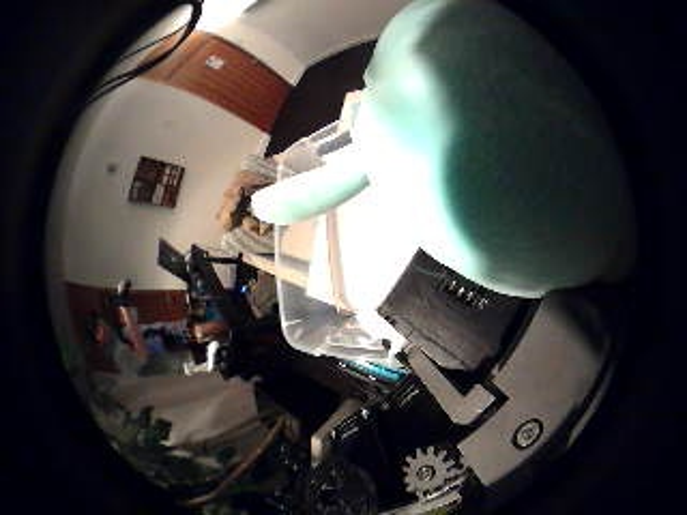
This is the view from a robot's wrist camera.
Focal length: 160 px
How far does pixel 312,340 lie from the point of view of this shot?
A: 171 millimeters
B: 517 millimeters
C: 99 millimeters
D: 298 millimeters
D: 298 millimeters

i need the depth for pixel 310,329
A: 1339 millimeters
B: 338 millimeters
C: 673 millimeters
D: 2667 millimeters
B: 338 millimeters

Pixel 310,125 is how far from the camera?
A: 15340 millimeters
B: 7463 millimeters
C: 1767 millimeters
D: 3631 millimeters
C: 1767 millimeters

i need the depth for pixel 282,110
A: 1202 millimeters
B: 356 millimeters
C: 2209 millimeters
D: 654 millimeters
C: 2209 millimeters

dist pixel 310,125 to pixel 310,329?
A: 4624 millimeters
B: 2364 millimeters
B: 2364 millimeters

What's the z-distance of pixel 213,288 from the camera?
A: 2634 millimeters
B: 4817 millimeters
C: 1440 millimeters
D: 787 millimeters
D: 787 millimeters

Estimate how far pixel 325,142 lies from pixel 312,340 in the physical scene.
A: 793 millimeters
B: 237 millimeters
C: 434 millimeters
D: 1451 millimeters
C: 434 millimeters

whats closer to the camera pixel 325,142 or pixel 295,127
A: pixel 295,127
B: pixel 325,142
B: pixel 325,142

